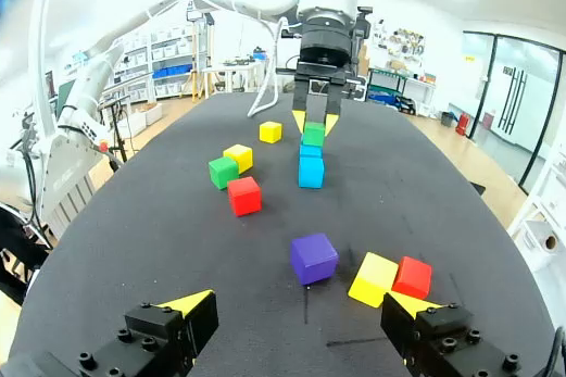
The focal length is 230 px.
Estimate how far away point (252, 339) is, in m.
0.150
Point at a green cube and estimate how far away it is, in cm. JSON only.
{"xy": [222, 167], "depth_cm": 26.9}
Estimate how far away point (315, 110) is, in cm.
59.9
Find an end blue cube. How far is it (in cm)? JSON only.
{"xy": [312, 166], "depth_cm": 28.9}
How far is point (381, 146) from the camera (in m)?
0.445
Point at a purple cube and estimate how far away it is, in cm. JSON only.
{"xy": [314, 254], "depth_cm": 18.1}
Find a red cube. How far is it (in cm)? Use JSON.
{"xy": [243, 191], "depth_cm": 23.6}
